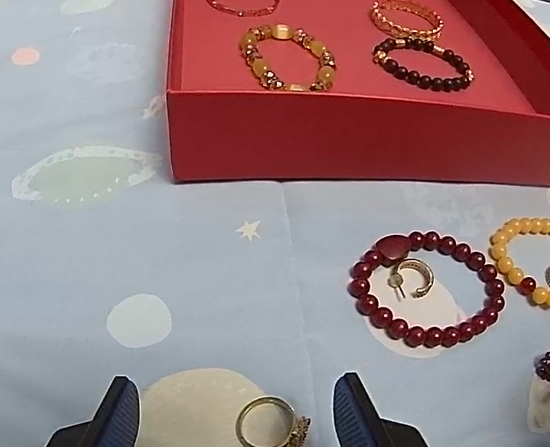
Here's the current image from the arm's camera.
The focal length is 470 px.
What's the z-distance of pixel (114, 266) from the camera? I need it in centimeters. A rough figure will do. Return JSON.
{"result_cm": 18}
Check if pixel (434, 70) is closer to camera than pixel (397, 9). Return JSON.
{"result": true}
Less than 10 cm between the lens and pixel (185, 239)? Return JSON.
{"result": false}
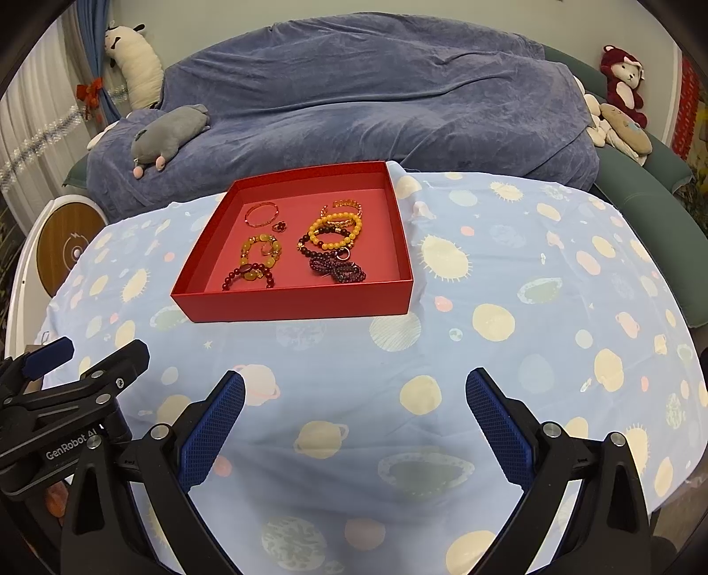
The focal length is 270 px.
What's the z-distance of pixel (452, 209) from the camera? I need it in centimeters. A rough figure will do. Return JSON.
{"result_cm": 37}
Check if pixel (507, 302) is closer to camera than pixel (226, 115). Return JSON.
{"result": true}
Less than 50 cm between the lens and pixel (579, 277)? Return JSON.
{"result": true}
